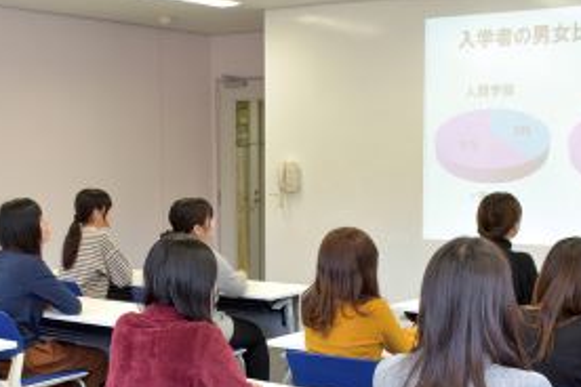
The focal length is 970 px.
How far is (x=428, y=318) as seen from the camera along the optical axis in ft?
6.77

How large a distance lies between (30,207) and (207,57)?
17.0ft

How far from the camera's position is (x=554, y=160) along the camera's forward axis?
21.3 ft

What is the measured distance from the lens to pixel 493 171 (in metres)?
6.77

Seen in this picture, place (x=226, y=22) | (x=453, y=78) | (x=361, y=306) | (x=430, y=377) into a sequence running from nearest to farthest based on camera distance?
(x=430, y=377)
(x=361, y=306)
(x=453, y=78)
(x=226, y=22)

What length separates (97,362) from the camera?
4.97m

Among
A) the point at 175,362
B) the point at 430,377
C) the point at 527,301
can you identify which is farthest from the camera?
the point at 527,301

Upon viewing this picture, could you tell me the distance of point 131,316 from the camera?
8.97ft

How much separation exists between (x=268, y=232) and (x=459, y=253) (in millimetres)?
5938

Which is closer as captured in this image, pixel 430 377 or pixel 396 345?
pixel 430 377

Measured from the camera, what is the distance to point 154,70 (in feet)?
30.0

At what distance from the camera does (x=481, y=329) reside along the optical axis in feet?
6.59

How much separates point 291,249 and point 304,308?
13.8 ft

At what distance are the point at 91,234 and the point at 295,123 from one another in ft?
8.68

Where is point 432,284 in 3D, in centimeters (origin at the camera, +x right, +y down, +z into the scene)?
(31, 20, 207)

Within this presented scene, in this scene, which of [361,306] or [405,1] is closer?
[361,306]

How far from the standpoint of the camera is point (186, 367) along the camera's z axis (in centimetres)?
264

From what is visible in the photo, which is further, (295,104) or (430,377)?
(295,104)

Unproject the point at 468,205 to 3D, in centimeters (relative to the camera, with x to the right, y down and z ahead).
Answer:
(128, 8, 691)

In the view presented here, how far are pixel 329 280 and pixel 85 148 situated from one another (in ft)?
17.6

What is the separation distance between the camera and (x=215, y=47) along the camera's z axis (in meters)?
9.69

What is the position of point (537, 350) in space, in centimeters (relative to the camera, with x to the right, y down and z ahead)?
(77, 49, 295)

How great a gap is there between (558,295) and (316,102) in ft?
15.9
